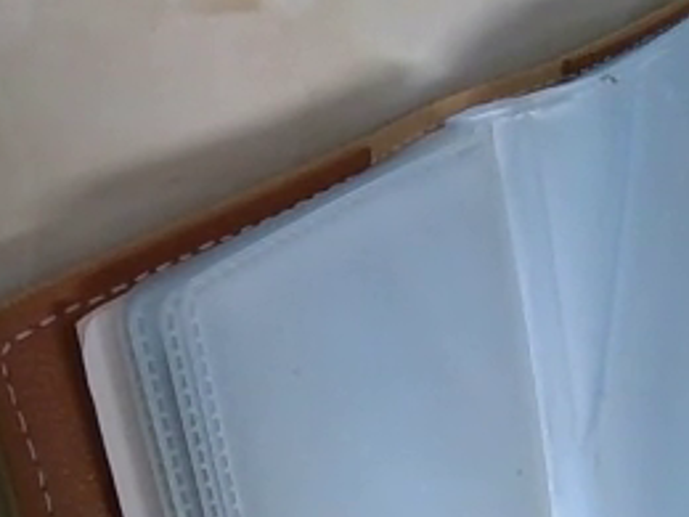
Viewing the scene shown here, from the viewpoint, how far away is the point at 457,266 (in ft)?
0.443

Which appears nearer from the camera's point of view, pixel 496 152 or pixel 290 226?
pixel 290 226

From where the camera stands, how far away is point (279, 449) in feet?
0.370

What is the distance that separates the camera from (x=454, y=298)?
0.135m

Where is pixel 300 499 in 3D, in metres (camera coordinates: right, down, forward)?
(-0.005, 0.027, 0.116)

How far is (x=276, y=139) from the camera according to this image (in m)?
0.126

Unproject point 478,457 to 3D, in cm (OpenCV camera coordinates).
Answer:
(1.7, 2.6, 14.1)

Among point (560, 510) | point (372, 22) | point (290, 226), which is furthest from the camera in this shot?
point (560, 510)

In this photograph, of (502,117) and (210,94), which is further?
(502,117)

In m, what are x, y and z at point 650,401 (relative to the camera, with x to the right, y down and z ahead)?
(0.047, 0.023, 0.177)

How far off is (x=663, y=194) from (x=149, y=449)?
101 millimetres

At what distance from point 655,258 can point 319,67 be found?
2.77 inches

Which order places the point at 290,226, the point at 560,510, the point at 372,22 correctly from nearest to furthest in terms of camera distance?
the point at 290,226 → the point at 372,22 → the point at 560,510

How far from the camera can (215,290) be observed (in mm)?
104

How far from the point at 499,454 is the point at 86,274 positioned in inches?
2.67

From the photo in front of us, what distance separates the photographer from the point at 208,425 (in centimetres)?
10.5

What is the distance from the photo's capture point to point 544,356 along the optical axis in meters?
0.151

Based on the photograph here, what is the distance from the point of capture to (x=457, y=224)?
0.135 metres

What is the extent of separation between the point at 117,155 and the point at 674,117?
0.318 feet

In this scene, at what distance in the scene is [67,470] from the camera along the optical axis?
99 mm

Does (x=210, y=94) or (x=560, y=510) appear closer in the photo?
(x=210, y=94)

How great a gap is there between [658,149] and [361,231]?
66 mm

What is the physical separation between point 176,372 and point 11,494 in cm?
2.0
